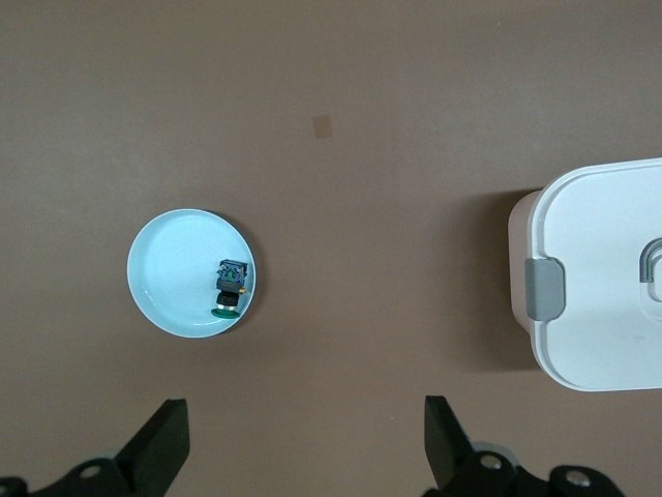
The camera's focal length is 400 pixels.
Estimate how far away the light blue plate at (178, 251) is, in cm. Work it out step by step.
Physical span ≈ 18.3 cm
Edge pixels: (191, 209), (191, 337)
Span in pixels = 337 - 209 = 128 px
Distance = focal length * physical span / span in pixels = 400 * 18.3 / 128 = 57.2 cm
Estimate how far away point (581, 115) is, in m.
0.530
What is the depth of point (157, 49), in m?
0.548
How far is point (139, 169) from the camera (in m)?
0.569
